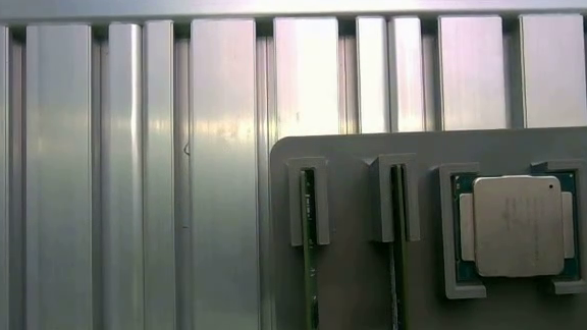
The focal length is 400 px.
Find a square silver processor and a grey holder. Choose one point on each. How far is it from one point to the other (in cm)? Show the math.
Square silver processor: at (518, 208), depth ≈ 16.9 cm
Grey holder: at (381, 166), depth ≈ 16.5 cm
Offset in the image plane ≈ 6.1 cm
Depth offset = 16.9 - 16.5 = 0.4 cm
Total distance = √(offset in the image plane² + depth offset²) = √(6.1² + 0.4²) = 6.1 cm
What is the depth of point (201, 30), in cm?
19.4
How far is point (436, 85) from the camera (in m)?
0.195
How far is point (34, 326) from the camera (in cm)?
18.8
